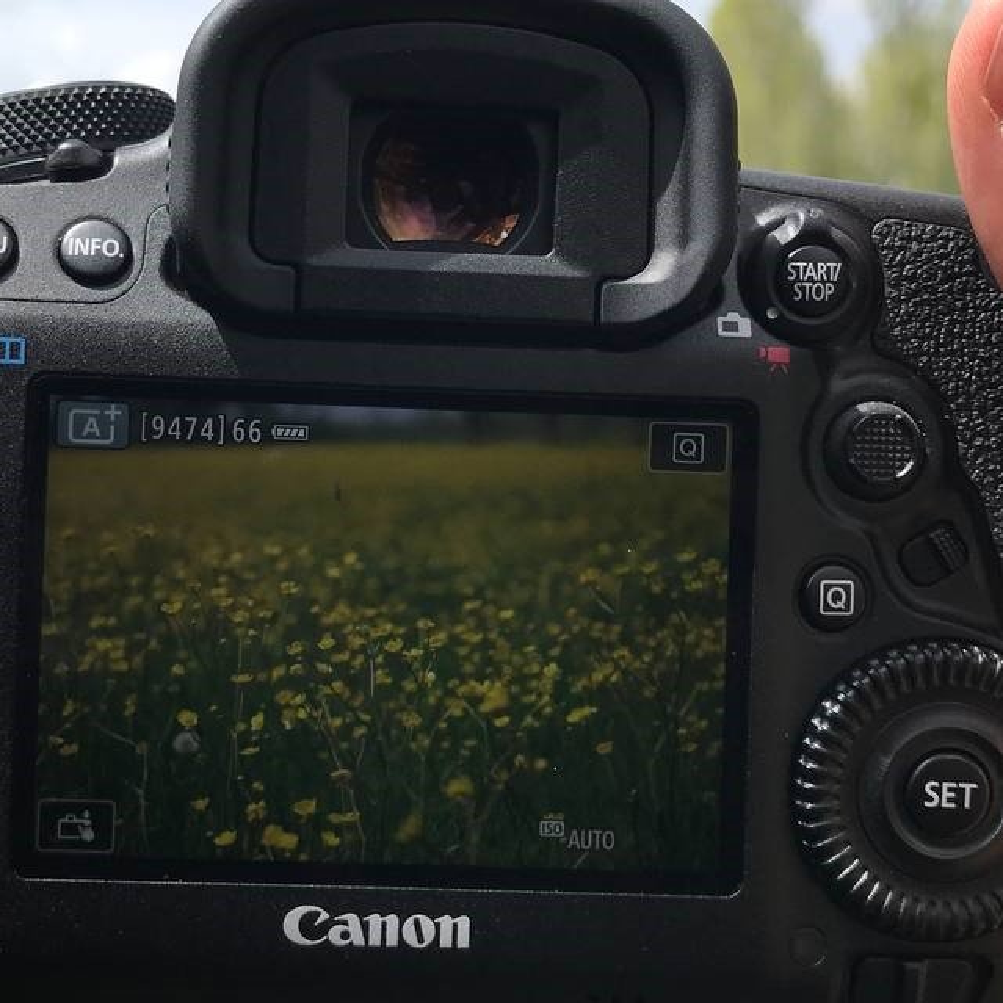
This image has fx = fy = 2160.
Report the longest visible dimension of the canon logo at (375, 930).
0.019 m
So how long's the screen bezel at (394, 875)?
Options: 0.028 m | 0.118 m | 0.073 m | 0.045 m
0.073 m
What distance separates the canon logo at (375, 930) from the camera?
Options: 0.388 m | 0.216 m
0.216 m
